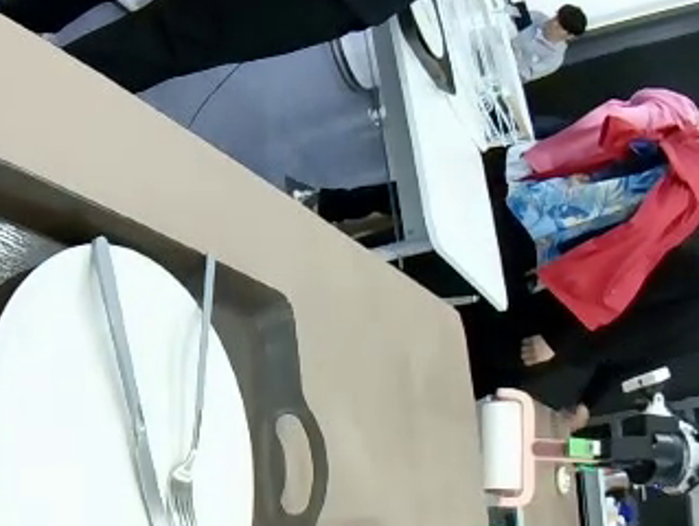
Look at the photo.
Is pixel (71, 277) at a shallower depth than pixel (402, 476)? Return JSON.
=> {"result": true}
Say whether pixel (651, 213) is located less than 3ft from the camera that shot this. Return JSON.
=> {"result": false}
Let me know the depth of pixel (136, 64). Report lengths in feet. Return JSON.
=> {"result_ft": 4.6}
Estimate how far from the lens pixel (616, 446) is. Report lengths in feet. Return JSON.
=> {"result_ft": 3.1}
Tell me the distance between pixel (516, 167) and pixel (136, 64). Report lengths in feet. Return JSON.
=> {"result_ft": 4.5}
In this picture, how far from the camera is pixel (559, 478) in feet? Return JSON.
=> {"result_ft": 8.8}
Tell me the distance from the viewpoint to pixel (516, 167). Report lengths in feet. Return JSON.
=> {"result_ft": 7.9}
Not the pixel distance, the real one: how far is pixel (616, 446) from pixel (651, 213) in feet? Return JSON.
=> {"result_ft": 3.6}
